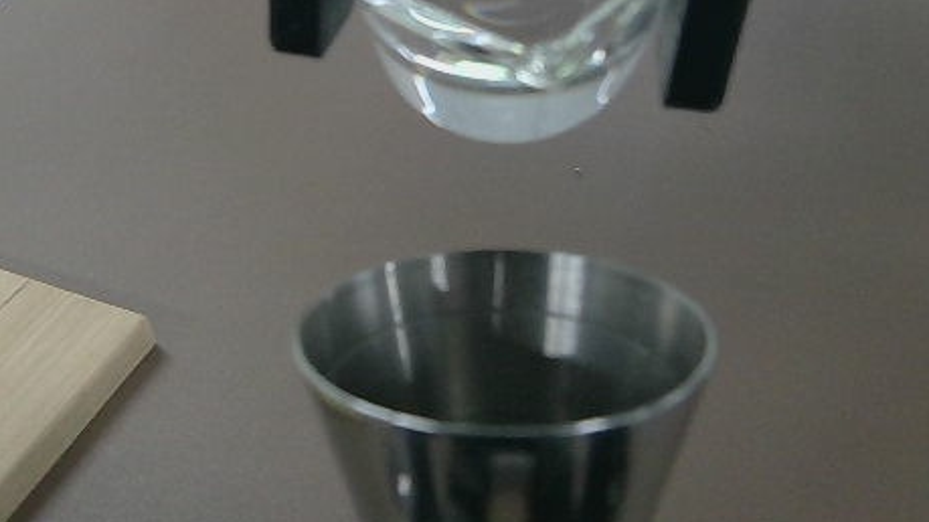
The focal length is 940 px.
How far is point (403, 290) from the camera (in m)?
0.118
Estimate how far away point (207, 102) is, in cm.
54.4
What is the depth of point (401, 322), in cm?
11.9
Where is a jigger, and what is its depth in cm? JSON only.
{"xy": [509, 395], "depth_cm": 11.6}
